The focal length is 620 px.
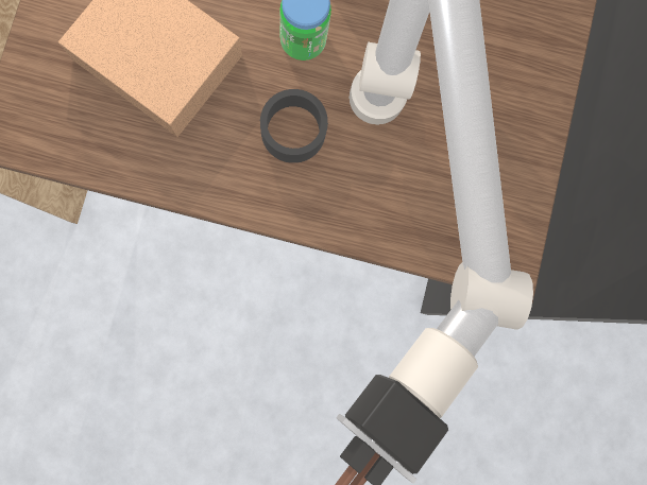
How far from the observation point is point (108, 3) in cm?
85.1

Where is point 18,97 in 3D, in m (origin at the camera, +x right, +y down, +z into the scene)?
(-0.447, -0.213, 0.892)

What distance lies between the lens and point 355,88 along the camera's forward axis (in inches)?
35.09

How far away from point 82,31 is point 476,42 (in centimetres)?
54.5

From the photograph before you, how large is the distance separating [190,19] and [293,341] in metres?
1.095

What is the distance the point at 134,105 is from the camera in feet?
2.956

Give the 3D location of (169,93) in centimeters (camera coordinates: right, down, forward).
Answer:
(-21.1, -20.4, 84.4)

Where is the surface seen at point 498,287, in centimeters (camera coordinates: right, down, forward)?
(18.0, 4.6, 65.2)

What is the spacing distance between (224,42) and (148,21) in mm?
111

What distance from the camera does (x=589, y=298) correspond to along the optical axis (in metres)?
0.838

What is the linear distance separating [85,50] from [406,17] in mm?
443

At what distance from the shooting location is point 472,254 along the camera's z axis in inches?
25.78

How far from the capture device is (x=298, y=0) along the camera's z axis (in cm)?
81.5

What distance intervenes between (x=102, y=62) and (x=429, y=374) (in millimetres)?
599

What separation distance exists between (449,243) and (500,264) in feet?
0.857

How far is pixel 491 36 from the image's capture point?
0.950m

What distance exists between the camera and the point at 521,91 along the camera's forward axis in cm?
94.4

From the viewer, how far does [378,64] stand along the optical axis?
0.789 m
